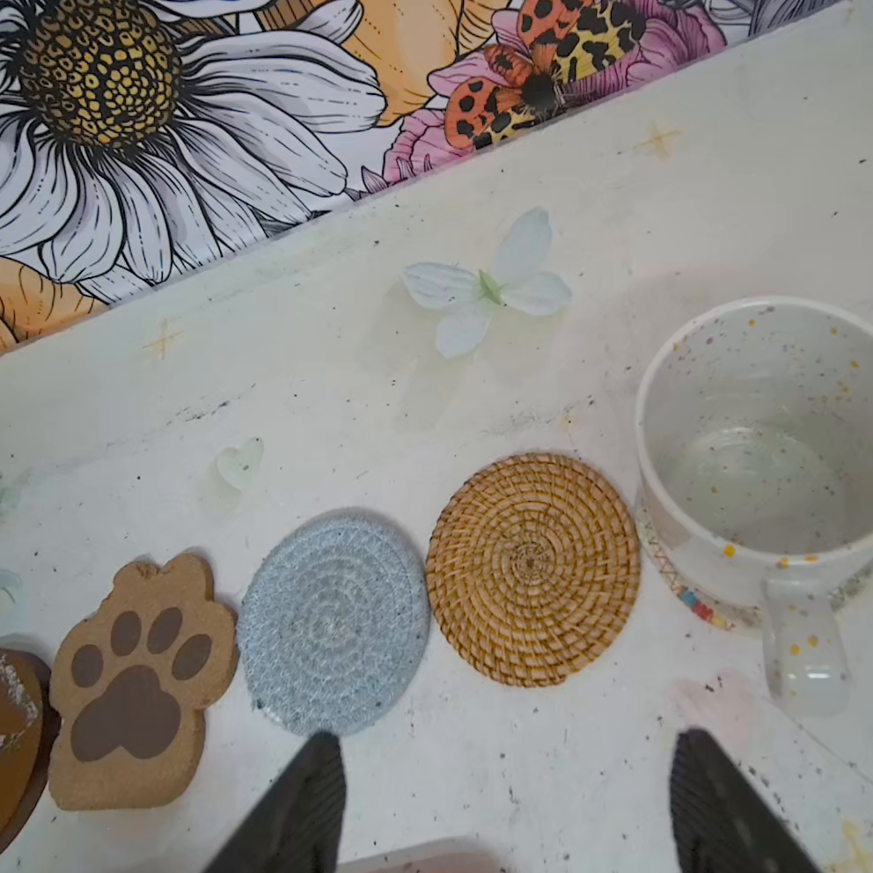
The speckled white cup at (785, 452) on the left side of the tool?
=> no
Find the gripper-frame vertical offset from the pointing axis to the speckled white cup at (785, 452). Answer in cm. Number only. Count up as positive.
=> -5
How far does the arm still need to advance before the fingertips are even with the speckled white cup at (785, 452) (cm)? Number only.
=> 17
